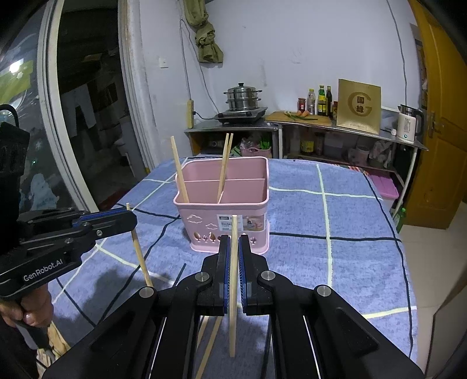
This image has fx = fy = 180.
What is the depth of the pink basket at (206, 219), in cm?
26.8
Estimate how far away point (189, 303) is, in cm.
6.0
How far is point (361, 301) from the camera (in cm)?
18.0
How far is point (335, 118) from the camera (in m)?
1.092
